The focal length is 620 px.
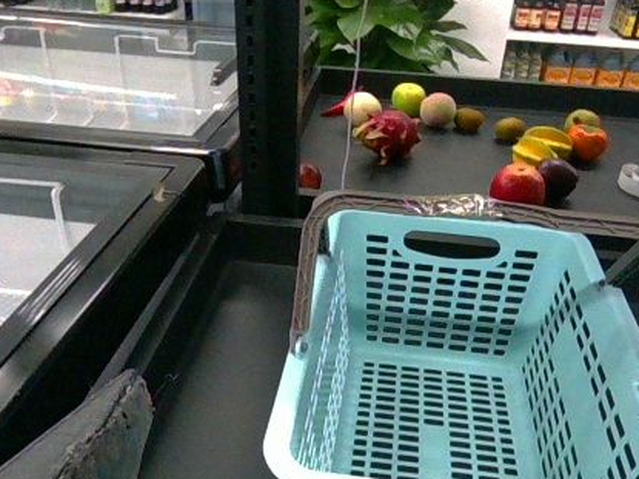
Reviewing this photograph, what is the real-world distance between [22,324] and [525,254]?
52.1 centimetres

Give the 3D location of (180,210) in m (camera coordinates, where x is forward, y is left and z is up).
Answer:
(0.820, 0.183, 0.038)

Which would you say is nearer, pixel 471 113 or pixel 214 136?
pixel 214 136

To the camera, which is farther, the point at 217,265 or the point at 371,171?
the point at 371,171

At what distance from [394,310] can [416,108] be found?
2.875 feet

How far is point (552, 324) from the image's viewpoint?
0.658m

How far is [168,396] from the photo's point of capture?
2.277 feet

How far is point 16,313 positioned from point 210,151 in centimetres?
41.4

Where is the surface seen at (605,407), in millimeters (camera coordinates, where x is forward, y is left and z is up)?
(492, -236, -138)

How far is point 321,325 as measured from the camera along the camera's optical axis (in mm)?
547

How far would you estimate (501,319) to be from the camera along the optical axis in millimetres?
720

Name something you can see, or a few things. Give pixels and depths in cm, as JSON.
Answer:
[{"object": "black steel post", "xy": [271, 48], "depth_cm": 83.8}]

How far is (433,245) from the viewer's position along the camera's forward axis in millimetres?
704

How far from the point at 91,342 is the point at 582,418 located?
46.7cm

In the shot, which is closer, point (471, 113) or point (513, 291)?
point (513, 291)

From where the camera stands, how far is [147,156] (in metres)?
0.920

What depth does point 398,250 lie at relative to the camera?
70.0cm

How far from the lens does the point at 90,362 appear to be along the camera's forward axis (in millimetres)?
603
